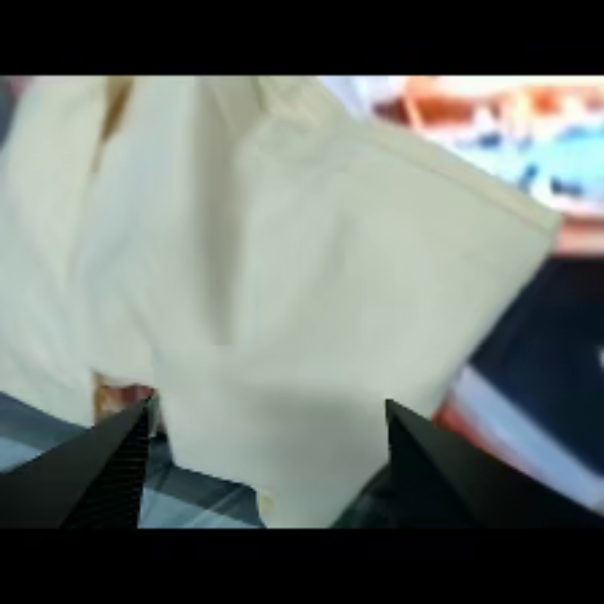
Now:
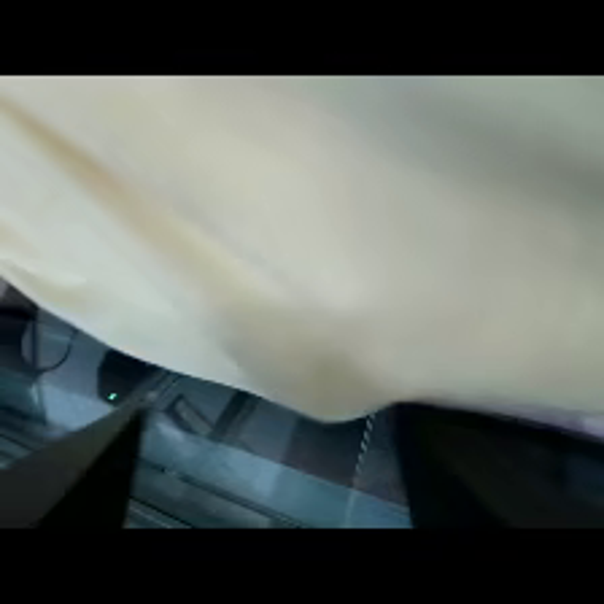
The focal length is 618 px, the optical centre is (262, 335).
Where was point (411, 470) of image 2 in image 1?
on the gripper
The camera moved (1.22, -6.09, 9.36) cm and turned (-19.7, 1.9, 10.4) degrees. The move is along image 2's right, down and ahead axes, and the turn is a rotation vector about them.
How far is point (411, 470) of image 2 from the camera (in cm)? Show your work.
In image 1: it moves with the camera, so can't triangulate
Depth ≈ 17.9 cm
